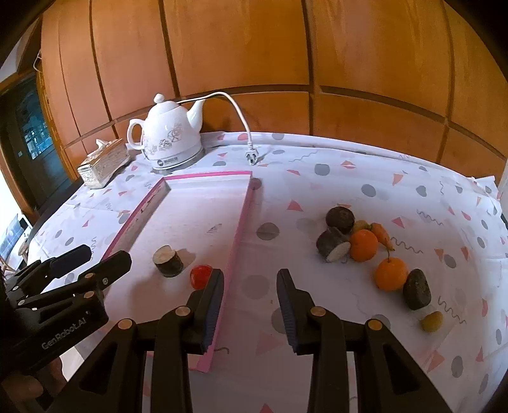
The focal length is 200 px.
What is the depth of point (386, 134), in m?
0.368
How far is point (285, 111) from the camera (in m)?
0.428
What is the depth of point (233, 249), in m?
0.217
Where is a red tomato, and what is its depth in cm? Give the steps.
Pixel: (201, 275)
Endpoints: (193, 288), (204, 264)
Apparent size = sqrt((204 - 193)^2 + (288 - 264)^2) = 26 px
True size: about 2.8 cm
Distance = focal length * true size / apparent size = 200 * 2.8 / 26 = 21.5 cm
